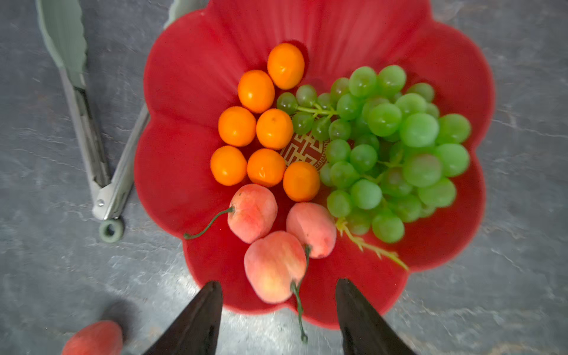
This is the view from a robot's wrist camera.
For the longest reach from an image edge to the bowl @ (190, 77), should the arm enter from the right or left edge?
Right.
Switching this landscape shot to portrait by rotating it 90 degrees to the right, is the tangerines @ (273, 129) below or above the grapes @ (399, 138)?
Above.
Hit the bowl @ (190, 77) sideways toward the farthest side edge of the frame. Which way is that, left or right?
Right.
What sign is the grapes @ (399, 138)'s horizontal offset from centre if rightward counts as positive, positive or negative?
Positive.
